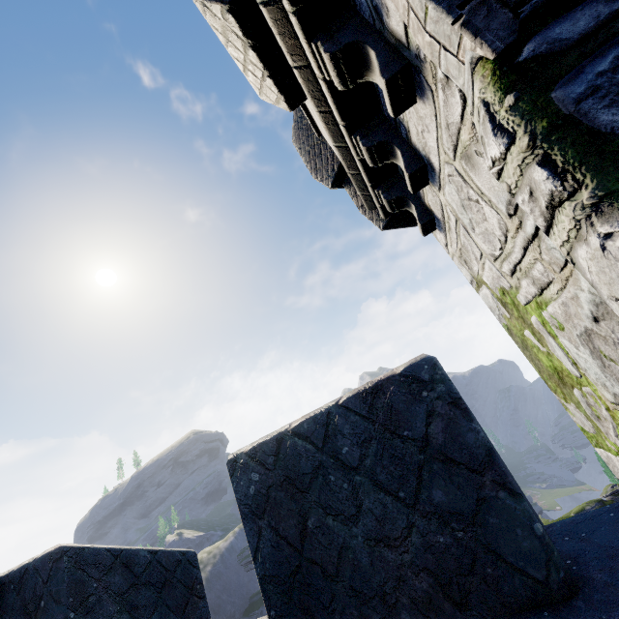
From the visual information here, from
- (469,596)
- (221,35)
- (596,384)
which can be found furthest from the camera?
(221,35)

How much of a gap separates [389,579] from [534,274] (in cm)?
197

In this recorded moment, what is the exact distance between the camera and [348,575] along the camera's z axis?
142cm

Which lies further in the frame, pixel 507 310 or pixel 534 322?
pixel 507 310

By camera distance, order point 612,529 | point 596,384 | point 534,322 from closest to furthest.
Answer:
point 612,529 → point 596,384 → point 534,322

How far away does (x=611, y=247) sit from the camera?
0.96m

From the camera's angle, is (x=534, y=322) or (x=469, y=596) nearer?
(x=469, y=596)

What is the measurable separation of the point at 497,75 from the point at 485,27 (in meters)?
0.21

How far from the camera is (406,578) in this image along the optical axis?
4.33 feet

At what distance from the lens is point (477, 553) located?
1238 mm

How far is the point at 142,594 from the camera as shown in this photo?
256 centimetres

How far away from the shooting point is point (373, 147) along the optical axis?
3.11 metres

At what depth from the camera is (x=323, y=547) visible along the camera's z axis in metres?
1.49

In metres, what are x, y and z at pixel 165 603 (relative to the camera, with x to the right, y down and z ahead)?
(-1.24, 2.53, 2.67)

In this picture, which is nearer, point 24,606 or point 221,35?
point 24,606

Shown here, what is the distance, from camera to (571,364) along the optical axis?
2.40m

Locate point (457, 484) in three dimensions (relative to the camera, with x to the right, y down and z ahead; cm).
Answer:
(63, 74, 132)

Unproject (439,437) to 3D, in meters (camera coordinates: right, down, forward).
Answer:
(0.58, 0.57, 1.38)

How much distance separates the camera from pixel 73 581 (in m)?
2.25

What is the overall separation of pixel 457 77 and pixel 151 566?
4141 mm

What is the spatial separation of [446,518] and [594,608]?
473 millimetres

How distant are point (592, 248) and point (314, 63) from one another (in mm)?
2527

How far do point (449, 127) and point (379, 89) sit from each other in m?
1.21
